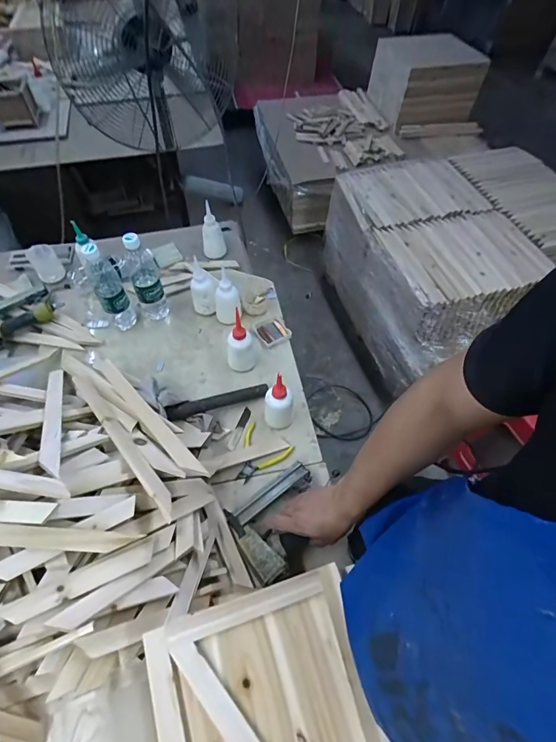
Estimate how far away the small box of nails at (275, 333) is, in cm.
93.1
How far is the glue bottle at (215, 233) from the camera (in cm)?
105.7
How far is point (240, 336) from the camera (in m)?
0.805
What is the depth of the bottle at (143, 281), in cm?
88.6
